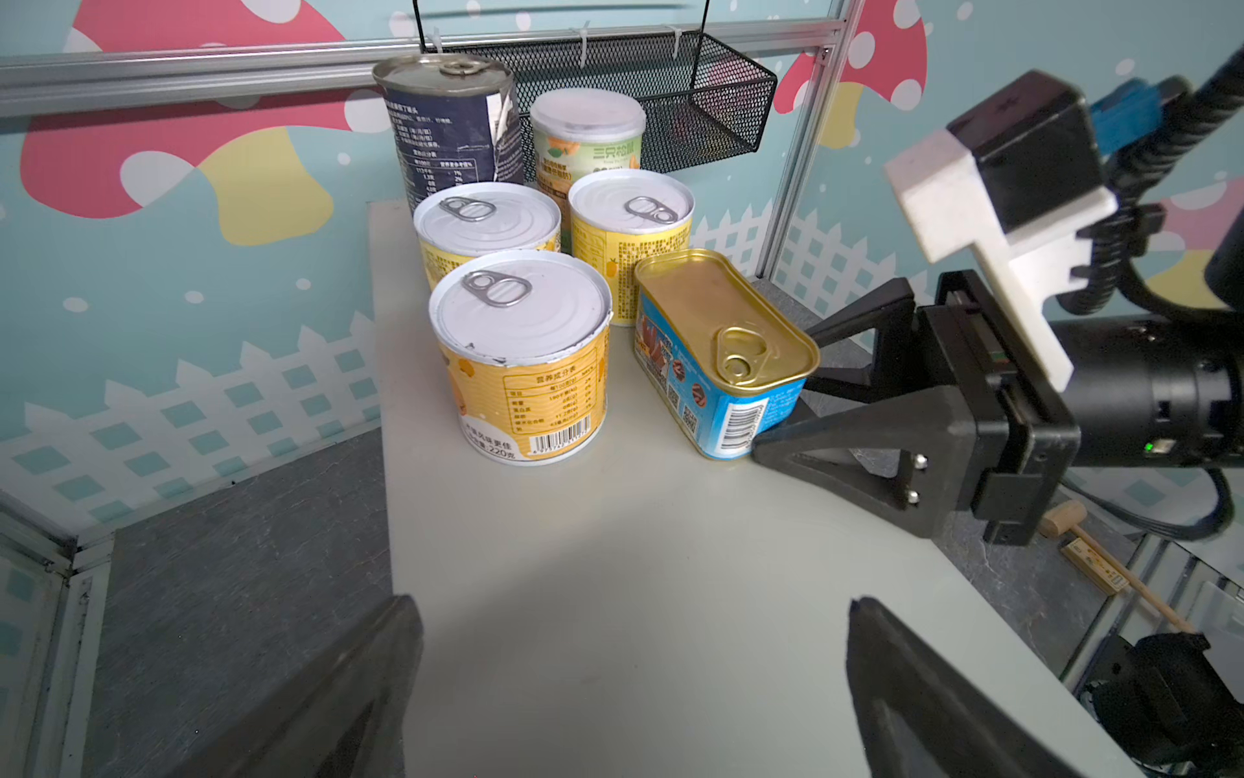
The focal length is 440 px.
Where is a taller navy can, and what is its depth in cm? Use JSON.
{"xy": [447, 93], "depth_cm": 22.3}
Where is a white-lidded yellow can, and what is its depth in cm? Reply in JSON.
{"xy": [520, 312], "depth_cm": 18.1}
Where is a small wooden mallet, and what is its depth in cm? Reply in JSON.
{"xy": [1064, 517], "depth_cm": 59.1}
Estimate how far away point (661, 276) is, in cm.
22.9
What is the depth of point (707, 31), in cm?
60.2
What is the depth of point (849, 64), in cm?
74.2
